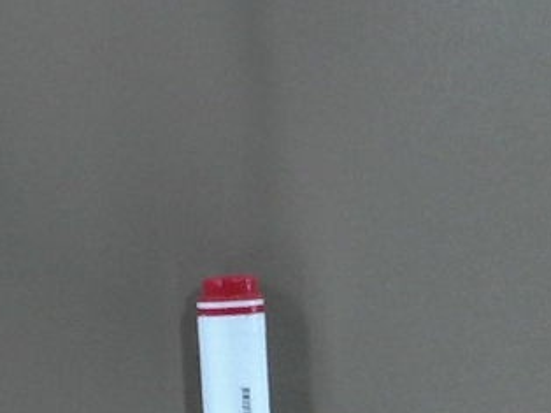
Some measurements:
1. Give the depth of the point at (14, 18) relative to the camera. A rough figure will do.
I'd say 156mm.
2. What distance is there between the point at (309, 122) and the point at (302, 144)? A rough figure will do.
About 5mm.
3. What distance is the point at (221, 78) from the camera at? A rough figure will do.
It's 158mm away.
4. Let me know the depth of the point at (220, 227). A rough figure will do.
It's roughly 158mm from the lens.
